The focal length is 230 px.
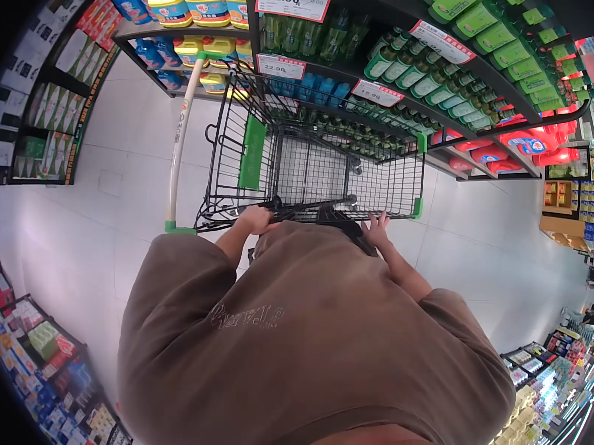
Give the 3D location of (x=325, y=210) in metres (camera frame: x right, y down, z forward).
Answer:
(0.191, -0.084, 1.532)

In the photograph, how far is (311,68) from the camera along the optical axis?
0.56m

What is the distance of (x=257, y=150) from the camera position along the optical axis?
2.697 feet

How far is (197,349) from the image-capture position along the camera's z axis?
166mm

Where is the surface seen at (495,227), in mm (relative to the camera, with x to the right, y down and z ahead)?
(1756, 55, 1464)

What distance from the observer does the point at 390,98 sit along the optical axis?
560 millimetres

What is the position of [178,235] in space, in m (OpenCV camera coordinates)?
(-0.194, 0.021, 0.338)

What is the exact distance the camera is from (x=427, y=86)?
470mm

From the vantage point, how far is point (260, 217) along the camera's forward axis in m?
0.65

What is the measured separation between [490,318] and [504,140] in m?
2.23

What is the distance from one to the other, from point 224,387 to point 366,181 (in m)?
1.44

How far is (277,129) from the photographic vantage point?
3.329ft

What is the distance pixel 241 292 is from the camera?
0.892ft

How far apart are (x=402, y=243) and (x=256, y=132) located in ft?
4.45

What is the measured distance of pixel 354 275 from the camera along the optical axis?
0.36 m
